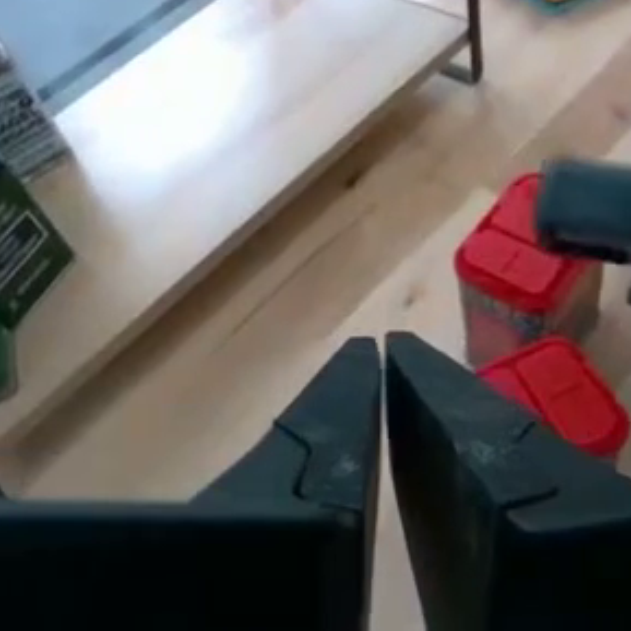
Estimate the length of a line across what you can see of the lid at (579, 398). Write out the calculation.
Real size ≈ 4.6 cm
Endpoints: (516, 353), (628, 433)
Apparent size = √((628 - 516)² + (433 - 353)²) = 138 px
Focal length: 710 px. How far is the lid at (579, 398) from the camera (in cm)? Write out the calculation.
Distance = focal length · real size / apparent size = 710 · 4.6 / 138 = 23.7 cm
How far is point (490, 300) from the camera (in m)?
0.298
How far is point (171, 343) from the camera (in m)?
0.408
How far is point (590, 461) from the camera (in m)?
0.065
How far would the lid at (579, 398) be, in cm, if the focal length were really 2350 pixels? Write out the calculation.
Distance = focal length · real size / apparent size = 2350 · 4.6 / 138 = 78.3 cm
